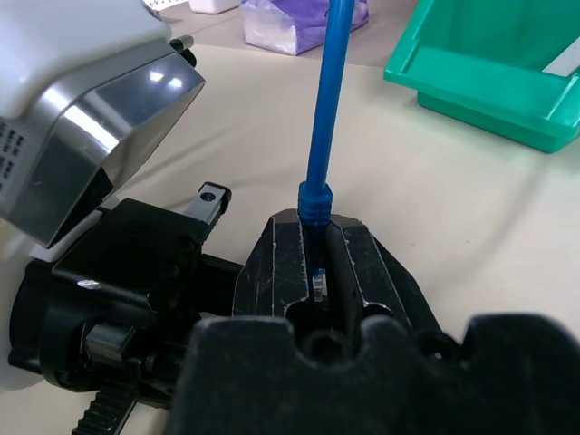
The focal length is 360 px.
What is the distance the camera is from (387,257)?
0.272ft

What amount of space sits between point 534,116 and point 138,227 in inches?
7.44

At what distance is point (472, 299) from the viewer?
0.135 m

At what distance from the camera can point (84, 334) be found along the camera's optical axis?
0.092 m

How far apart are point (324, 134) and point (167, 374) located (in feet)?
0.245

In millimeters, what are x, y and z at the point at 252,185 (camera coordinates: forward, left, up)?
(202, 19, 18)

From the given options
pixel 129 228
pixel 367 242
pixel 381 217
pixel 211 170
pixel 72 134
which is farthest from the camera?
pixel 211 170

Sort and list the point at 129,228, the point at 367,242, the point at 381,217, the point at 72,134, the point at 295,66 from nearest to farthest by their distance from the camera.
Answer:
1. the point at 72,134
2. the point at 367,242
3. the point at 129,228
4. the point at 381,217
5. the point at 295,66

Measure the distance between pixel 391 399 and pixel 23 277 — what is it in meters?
0.099

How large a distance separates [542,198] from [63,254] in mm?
198

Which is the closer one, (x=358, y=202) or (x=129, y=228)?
(x=129, y=228)

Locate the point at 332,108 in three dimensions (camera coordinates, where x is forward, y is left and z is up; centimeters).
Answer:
(8.4, -1.1, 2.6)

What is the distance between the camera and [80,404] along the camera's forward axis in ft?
0.414

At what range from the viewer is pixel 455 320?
0.130 meters

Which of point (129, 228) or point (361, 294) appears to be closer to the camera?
point (361, 294)

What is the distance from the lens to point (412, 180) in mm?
189

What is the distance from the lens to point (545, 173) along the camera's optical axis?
18.3 cm

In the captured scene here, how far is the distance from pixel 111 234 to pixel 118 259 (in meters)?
0.011

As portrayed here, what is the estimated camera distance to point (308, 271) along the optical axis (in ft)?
0.263

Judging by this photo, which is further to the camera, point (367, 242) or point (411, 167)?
point (411, 167)

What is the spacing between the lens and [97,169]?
0.066 meters

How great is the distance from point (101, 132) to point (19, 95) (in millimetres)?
13

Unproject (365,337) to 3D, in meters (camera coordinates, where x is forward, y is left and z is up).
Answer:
(0.057, -0.013, -0.019)
